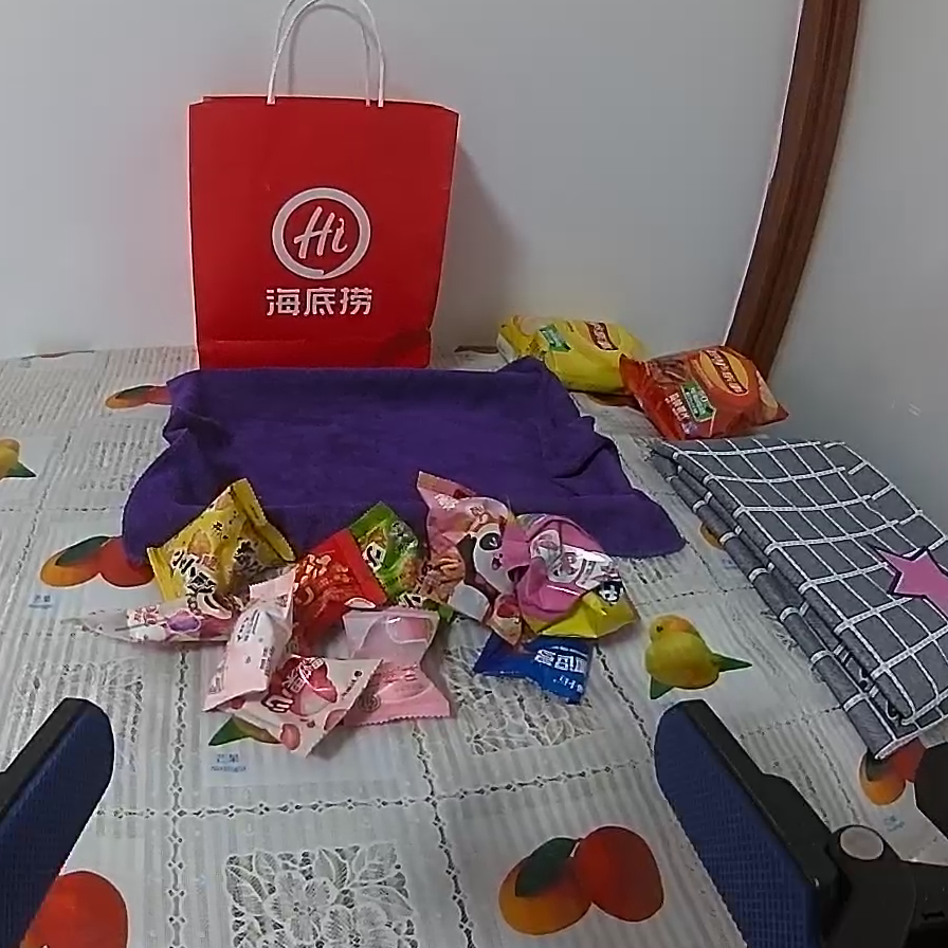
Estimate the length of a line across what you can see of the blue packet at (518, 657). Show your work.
Physical size ≈ 6.3 cm
Edge pixels: (480, 649), (588, 674)
Size in the image = √((588 - 480)² + (674 - 649)²) = 111 px
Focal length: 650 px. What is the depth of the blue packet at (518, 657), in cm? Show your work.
Depth = focal length × physical size / size in the image = 650 × 6.3 / 111 = 36.9 cm
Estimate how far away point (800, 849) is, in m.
0.062
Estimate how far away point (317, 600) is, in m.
0.350
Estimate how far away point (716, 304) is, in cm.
76.3
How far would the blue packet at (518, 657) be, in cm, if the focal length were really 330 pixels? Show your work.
Depth = focal length × physical size / size in the image = 330 × 6.3 / 111 = 18.7 cm
